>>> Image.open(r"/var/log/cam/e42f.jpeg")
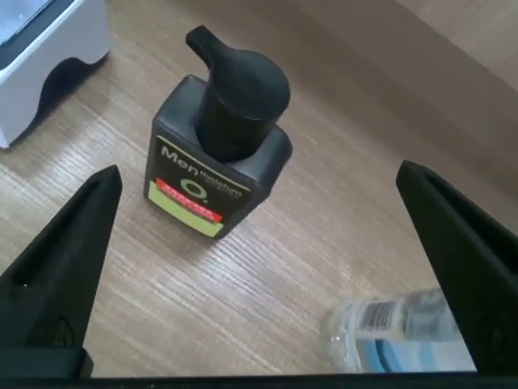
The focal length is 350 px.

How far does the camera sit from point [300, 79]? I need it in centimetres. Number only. 31.7
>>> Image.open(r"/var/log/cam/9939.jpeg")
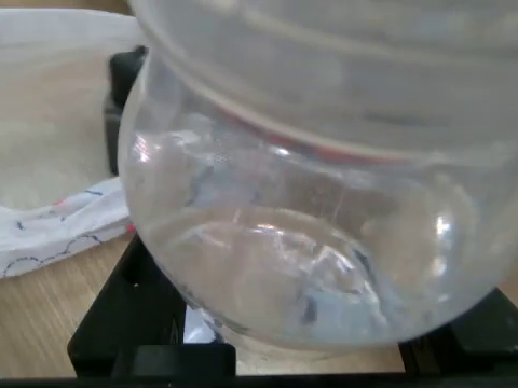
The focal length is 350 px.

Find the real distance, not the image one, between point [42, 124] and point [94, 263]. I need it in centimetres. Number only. 17.3
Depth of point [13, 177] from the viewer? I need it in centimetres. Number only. 37.3
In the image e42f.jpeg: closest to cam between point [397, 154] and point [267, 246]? point [267, 246]
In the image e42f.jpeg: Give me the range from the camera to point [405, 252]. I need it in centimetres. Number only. 29.6
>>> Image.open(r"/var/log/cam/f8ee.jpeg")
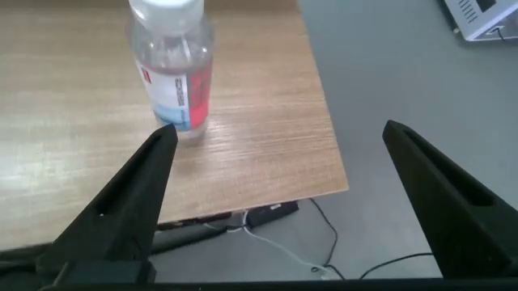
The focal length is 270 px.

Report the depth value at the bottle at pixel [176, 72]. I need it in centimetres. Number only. 17.3
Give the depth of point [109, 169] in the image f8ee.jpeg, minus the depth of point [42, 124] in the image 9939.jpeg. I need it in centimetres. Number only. -10.3
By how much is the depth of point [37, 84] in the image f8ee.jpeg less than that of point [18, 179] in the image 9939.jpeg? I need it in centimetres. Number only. 8.3
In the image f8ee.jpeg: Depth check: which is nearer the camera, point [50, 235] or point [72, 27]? point [50, 235]
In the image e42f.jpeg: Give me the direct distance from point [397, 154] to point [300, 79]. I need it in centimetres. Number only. 10.9
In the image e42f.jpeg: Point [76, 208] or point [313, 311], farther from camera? point [313, 311]
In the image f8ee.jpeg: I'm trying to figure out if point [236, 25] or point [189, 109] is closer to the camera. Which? point [189, 109]
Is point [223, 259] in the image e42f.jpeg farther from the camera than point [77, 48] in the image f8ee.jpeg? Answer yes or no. no
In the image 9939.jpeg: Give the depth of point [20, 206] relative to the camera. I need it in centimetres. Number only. 36.0
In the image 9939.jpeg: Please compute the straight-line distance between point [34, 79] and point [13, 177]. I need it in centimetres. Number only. 10.9
